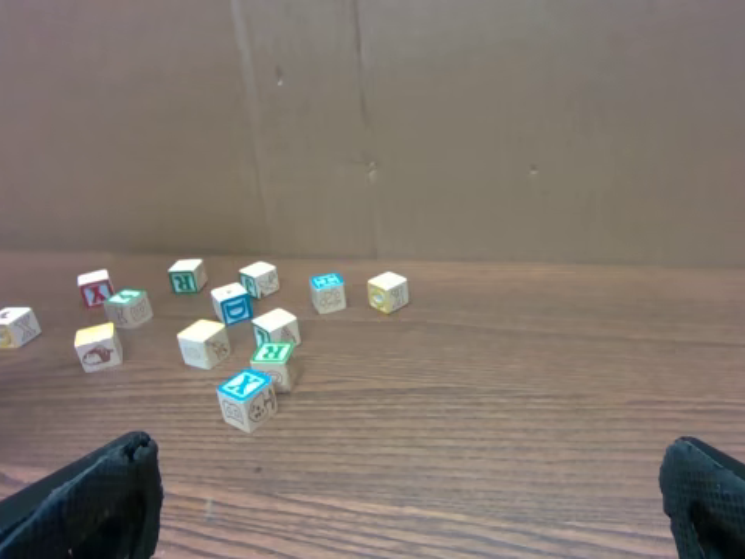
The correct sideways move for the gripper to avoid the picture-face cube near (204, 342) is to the right.
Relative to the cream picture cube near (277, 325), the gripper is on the right.
